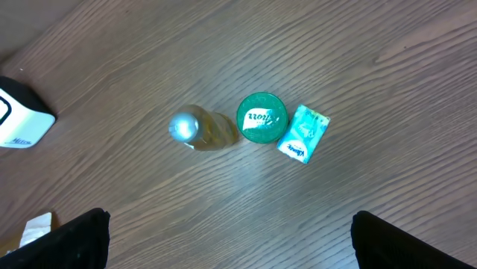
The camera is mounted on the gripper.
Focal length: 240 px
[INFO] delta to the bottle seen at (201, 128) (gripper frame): 3.5 cm left; 2.3 cm down; 14.8 cm forward
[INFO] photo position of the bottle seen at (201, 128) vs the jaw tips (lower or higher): higher
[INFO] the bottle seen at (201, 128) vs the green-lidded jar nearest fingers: the bottle
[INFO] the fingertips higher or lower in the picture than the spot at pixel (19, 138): lower
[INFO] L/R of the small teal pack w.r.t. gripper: right
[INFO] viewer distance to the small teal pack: 34.7 cm
